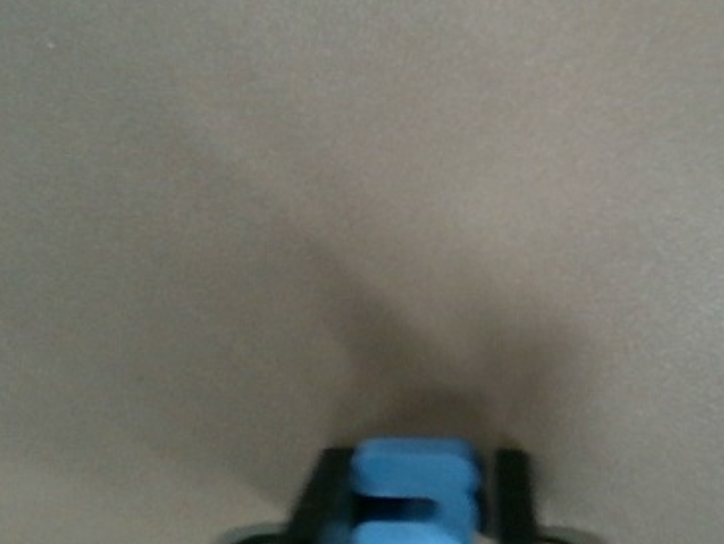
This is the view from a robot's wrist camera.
Quick one: depth of the surface at (28, 14), in inches? No need to be exact.
The surface at (28, 14) sits about 6 in away.

Quick one: depth of the surface at (362, 287), in inches? No need to be exact.
The surface at (362, 287) sits about 6 in away.

Quick one: depth of the surface at (679, 139), in inches? No need to be exact.
The surface at (679, 139) sits about 5 in away.

Quick one: depth of the surface at (208, 335), in inches? No need to be exact.
The surface at (208, 335) sits about 6 in away.

Quick one: depth of the surface at (471, 182), in inches? No need to be exact.
The surface at (471, 182) sits about 6 in away.

Quick one: depth of the surface at (448, 416), in inches? No need to be exact.
The surface at (448, 416) sits about 6 in away.

i need the depth for the surface at (495, 196)
In inches, please. No need to be exact.
Approximately 6 in.

